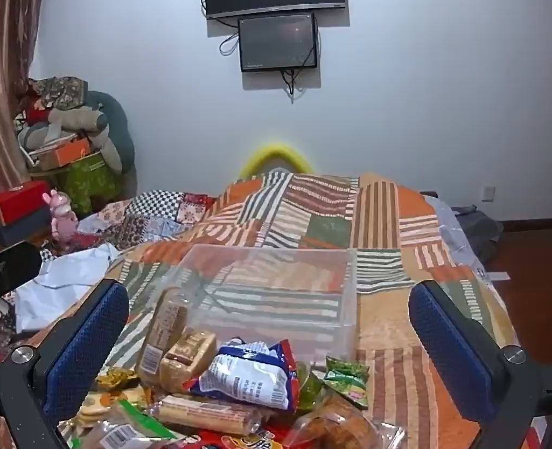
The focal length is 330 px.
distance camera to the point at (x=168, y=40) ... 62.5 in
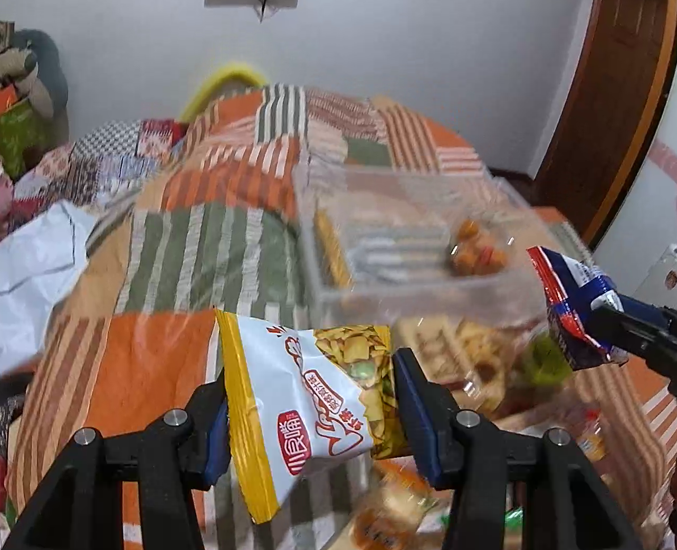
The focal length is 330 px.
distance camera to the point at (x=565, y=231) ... 16.2 in
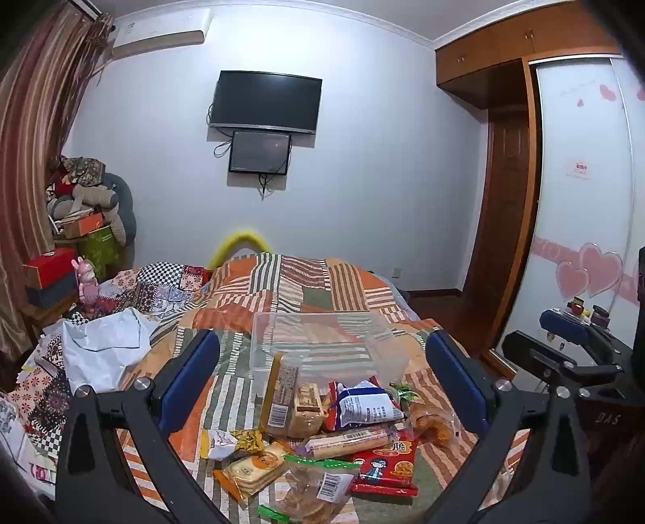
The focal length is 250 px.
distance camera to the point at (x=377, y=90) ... 62.1 in
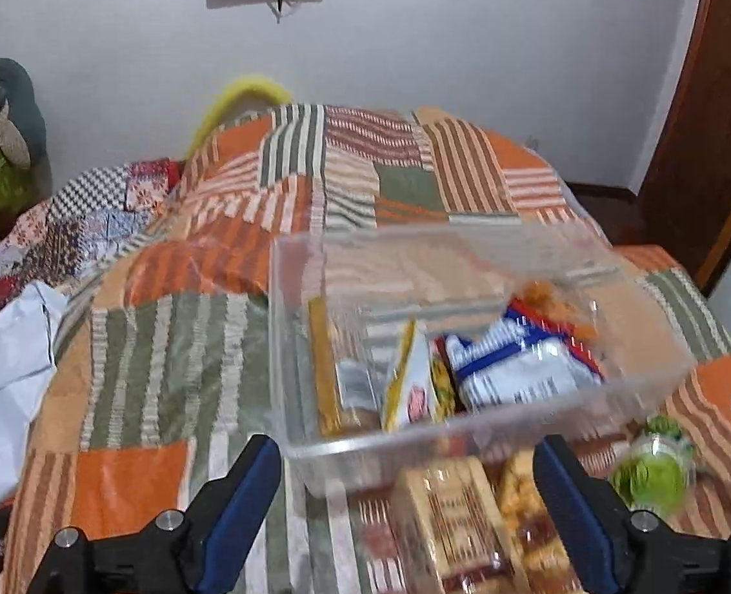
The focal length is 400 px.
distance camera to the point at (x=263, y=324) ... 11.8 in
